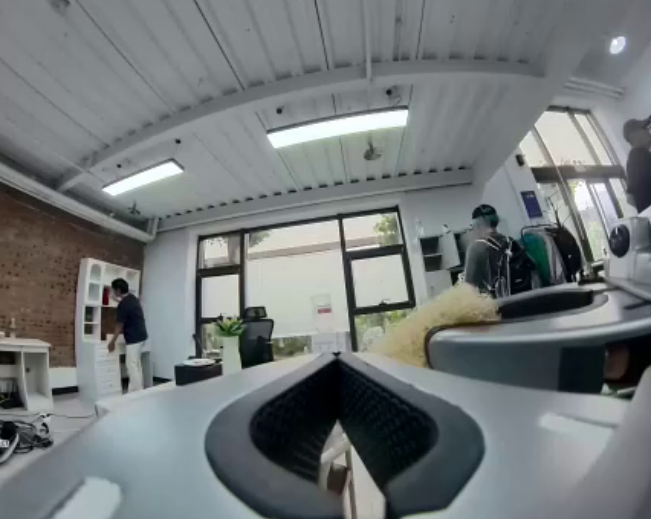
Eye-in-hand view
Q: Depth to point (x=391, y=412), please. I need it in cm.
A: about 8.1cm
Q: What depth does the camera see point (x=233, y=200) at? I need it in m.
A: about 3.520m
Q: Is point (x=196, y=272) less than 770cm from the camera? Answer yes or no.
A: yes
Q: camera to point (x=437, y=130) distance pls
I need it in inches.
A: about 90.0in
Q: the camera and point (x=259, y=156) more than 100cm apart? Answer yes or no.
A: yes
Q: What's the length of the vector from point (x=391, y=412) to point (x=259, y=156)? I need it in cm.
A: about 287.8cm
